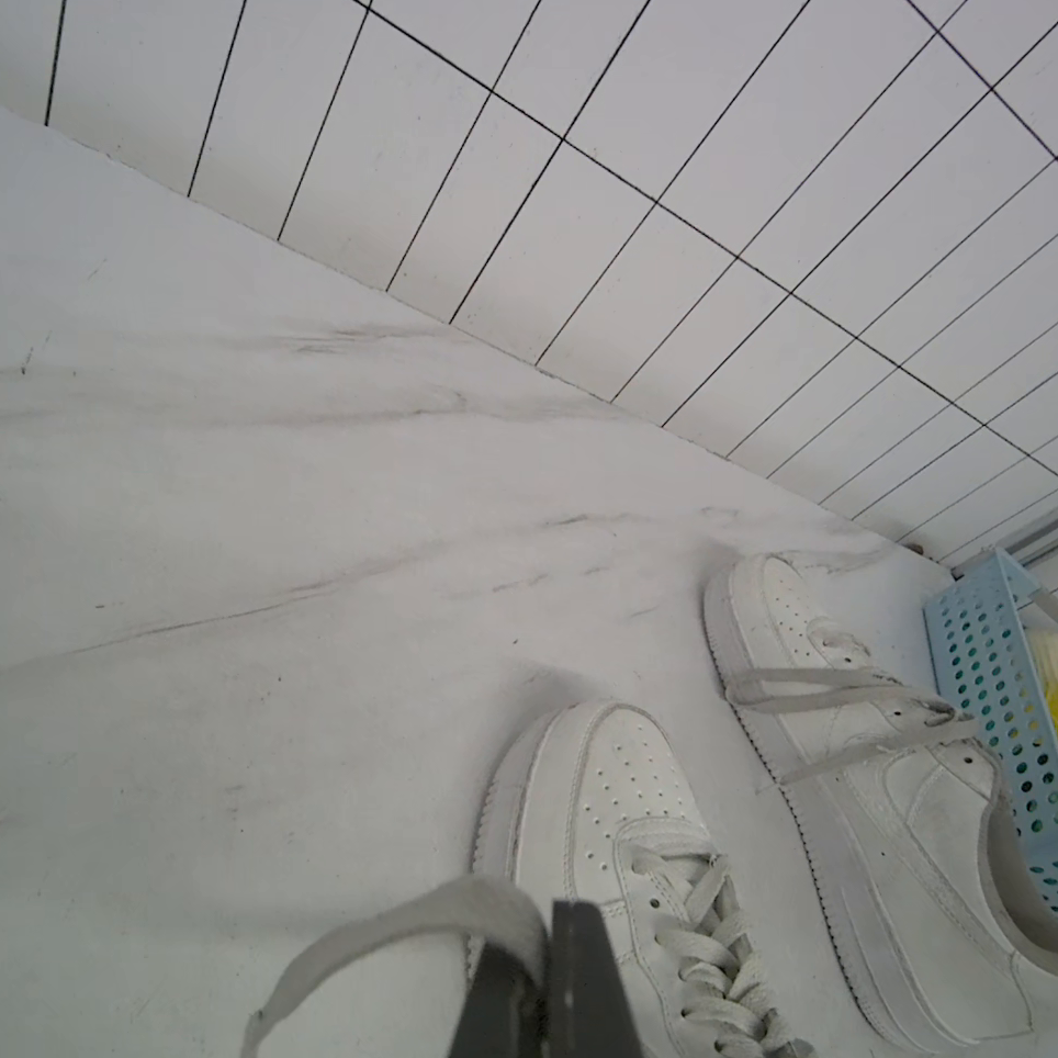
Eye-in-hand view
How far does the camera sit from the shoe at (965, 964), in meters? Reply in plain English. Seen from the camera, the shoe at (965, 964) lies at a depth of 0.339 m.
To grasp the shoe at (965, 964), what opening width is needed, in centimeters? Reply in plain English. The breadth of the shoe at (965, 964) is about 10.3 cm.
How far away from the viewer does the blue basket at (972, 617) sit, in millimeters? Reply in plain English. From the viewpoint of this photo, the blue basket at (972, 617) is 625 mm away.
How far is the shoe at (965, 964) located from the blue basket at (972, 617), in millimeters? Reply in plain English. From the shoe at (965, 964) to the blue basket at (972, 617) it is 361 mm.
